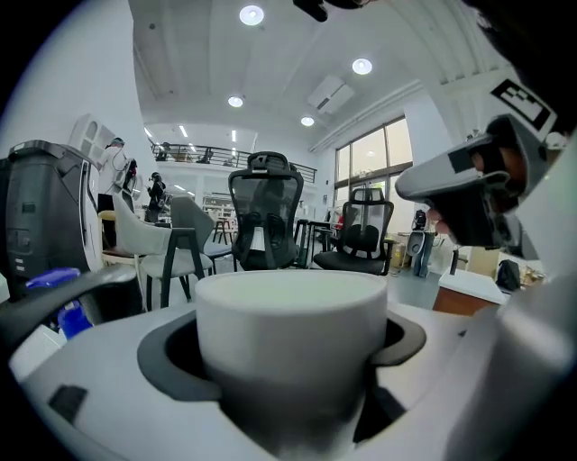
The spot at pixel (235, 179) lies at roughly 83.6 centimetres from the camera.
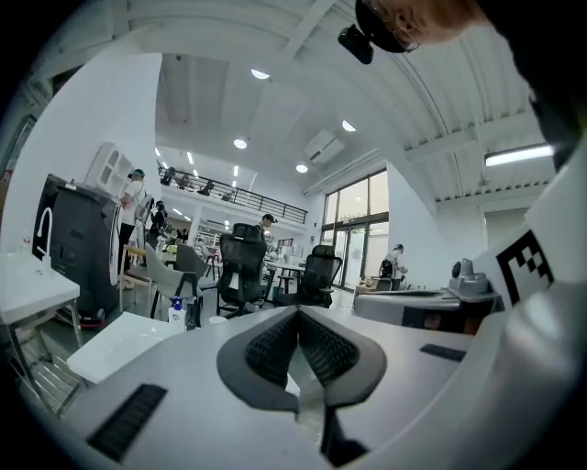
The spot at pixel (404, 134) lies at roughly 118.9 centimetres from the camera.
